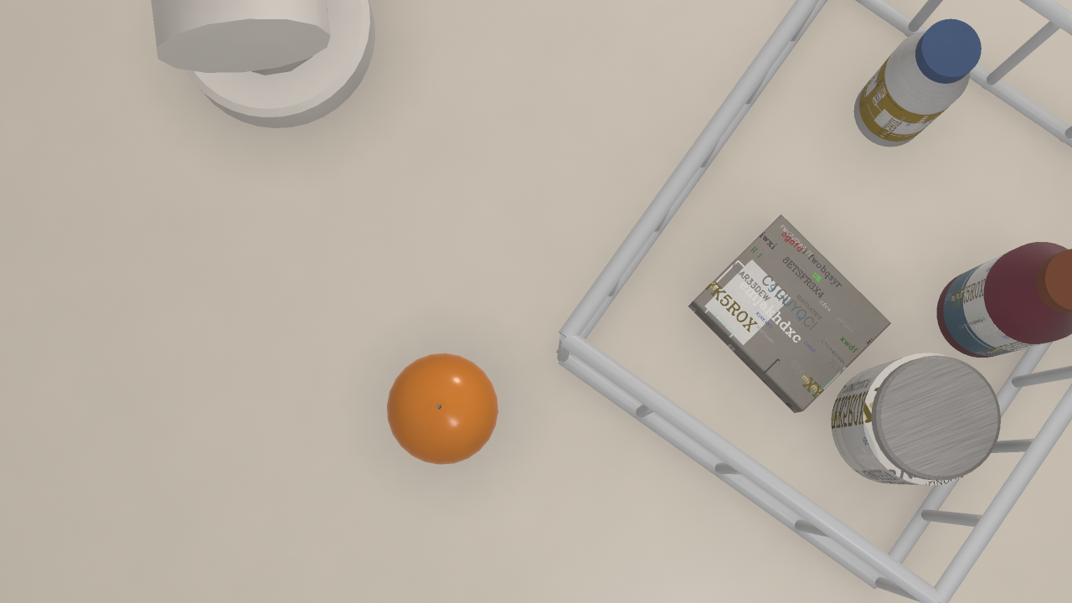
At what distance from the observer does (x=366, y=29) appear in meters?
0.857

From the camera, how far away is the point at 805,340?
83.7 centimetres

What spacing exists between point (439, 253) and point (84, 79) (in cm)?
23.7

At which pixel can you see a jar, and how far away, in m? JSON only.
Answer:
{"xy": [916, 420], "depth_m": 0.751}

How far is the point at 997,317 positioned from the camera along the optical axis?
765mm

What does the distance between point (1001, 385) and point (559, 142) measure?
29.3 cm

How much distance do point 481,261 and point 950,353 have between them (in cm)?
27.9

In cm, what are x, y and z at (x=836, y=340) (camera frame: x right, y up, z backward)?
(16.9, -2.2, -83.7)

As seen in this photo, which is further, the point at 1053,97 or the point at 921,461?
the point at 1053,97

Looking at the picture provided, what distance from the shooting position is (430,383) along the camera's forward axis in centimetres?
81.1

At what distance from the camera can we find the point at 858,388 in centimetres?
80.7

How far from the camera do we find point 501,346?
868 mm

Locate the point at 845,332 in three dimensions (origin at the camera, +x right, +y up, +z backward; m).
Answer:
(0.174, -0.017, -0.838)

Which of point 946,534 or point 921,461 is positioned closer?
point 921,461

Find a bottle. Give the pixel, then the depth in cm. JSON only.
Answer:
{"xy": [917, 83], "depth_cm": 77.3}

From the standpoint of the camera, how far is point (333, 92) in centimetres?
85.4

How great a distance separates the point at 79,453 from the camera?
86.2cm

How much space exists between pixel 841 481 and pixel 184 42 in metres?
0.437
